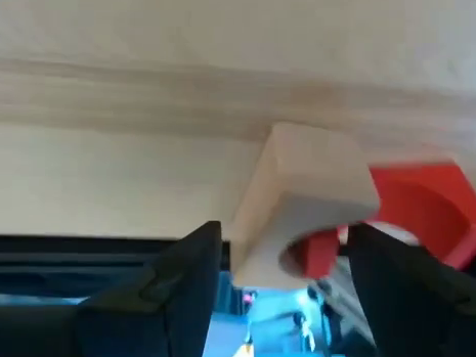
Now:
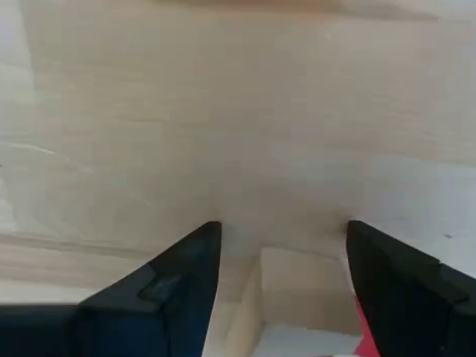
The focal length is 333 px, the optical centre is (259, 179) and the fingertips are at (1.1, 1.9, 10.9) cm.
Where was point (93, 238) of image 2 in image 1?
[46, 52]
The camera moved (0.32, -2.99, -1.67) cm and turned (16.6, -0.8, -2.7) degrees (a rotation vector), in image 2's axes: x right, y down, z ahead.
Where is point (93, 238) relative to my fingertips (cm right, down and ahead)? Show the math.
In image 1: (46, 52)
Lens distortion: small
With the camera's turn undone = (46, 52) rotated by (-16.6, 0.8, 2.7) degrees = (70, 146)
Shift in y = 146 − 238 = -92 px
Pixels from centre = 146 − 179 = -33 px
Depth = (focal length × move down − pixels from centre × move ahead) ÷ shift = (333 × (-2.99) − (-33) × (-1.67)) ÷ (-92) = (-995.67 − 55.11) ÷ (-92) = -1050.78 ÷ (-92) = 11.4 cm
Right of the camera = (x − centre x) × depth ÷ focal length = (93 − 259) × 11.4 ÷ 333 = -5.7 cm
Down from the camera = (y − centre y) × depth ÷ focal length = (238 − 179) × 11.4 ÷ 333 = 2.0 cm
Offset = (right, down, depth) − fingertips = (-5.7, 2.0, 11.4) − (1.1, 1.9, 10.9) = (-6.8, 0.1, 0.5) cm
Between the fingers? no
